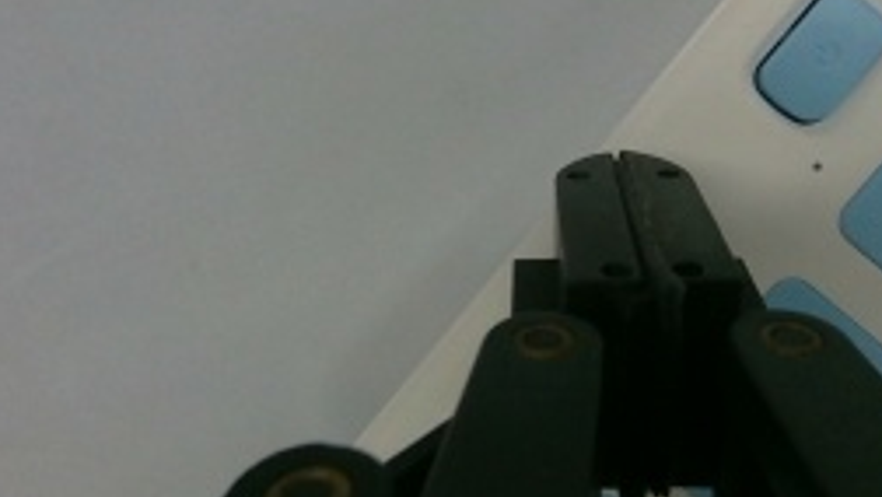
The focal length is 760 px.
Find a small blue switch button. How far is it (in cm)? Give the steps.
Pixel: (827, 50)
Edge pixels: (777, 109), (868, 3)
Span in pixels = √((868 − 777)² + (109 − 3)²) = 140 px
Real span ≈ 1.8 cm
Depth = focal length × real span / span in pixels = 760 × 1.8 / 140 = 9.8 cm
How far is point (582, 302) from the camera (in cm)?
7.5
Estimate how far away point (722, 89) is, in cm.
10.7
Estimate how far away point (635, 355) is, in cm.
7.6
